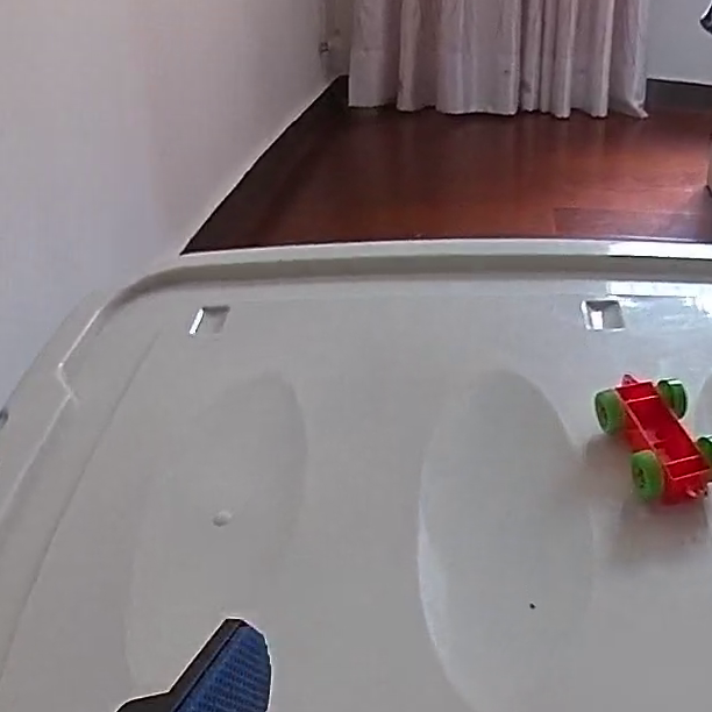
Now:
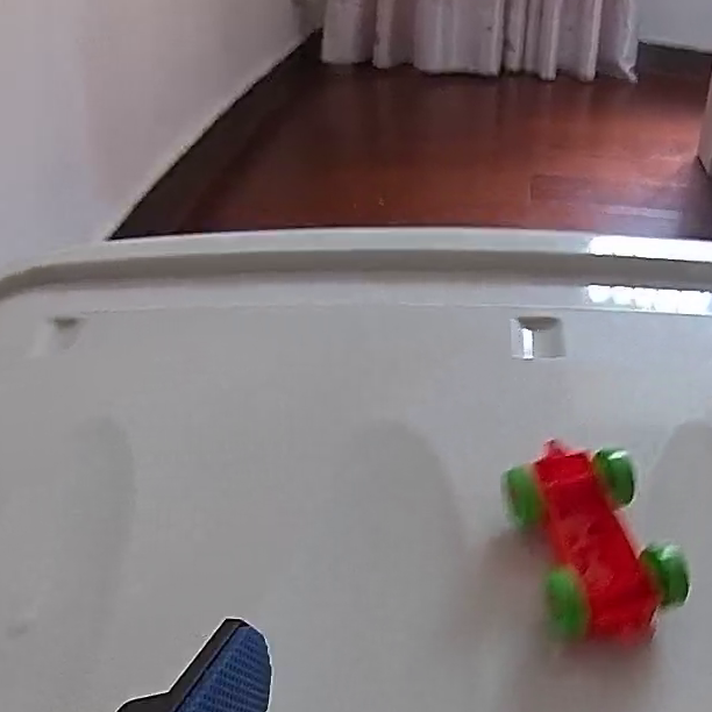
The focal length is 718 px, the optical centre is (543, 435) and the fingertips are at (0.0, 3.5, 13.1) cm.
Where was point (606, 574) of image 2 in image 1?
[672, 458]
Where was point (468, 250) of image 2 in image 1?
[540, 254]
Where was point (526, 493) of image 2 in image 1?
[612, 408]
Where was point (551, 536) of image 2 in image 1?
[632, 437]
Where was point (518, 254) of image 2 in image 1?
[580, 256]
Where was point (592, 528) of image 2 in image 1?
[658, 435]
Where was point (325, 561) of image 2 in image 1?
[465, 461]
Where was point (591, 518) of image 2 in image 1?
[657, 428]
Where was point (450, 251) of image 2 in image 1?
[526, 255]
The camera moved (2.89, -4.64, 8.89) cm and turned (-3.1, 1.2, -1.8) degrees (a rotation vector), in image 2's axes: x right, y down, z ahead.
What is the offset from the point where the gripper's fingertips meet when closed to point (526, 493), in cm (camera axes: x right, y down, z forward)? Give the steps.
Same point in image 1: (612, 408)
Lens distortion: small
Corrected for the turn = (612, 408) rotated by (3.1, -1.2, 1.8) degrees = (598, 371)
Shift in y = 371 − 493 = -122 px
Pixels from centre = 371 − 435 = -64 px
Depth = (focal length × move down − pixels from centre × move ahead) ÷ shift = (718 × (-4.64) − (-64) × 8.89) ÷ (-122) = (-3331.52 − (-568.96)) ÷ (-122) = -2762.56 ÷ (-122) = 22.6 cm
Right of the camera = (x − centre x) × depth ÷ focal length = (526 − 543) × 22.6 ÷ 718 = -0.5 cm
Down from the camera = (y − centre y) × depth ÷ focal length = (493 − 435) × 22.6 ÷ 718 = 1.8 cm
From the fingertips = (right, down, depth) − fingertips = (-0.5, 1.8, 22.6) − (0.0, 3.5, 13.1) = (-0.5, -1.7, 9.5) cm
Between the fingers? no
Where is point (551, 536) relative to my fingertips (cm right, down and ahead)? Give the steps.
Same point in image 1: (632, 437)
Lens distortion: small
Corrected for the turn = (632, 437) rotated by (3.1, -1.2, 1.8) degrees = (617, 401)
Shift in y = 401 − 536 = -135 px
Pixels from centre = 401 − 435 = -34 px
Depth = (focal length × move down − pixels from centre × move ahead) ÷ shift = (718 × (-4.64) − (-34) × 8.89) ÷ (-135) = (-3331.52 − (-302.26)) ÷ (-135) = -3029.26 ÷ (-135) = 22.4 cm
Right of the camera = (x − centre x) × depth ÷ focal length = (551 − 543) × 22.4 ÷ 718 = 0.2 cm
Down from the camera = (y − centre y) × depth ÷ focal length = (536 − 435) × 22.4 ÷ 718 = 3.2 cm
From the fingertips = (right, down, depth) − fingertips = (0.2, 3.2, 22.4) − (0.0, 3.5, 13.1) = (0.2, -0.3, 9.3) cm
Between the fingers? no
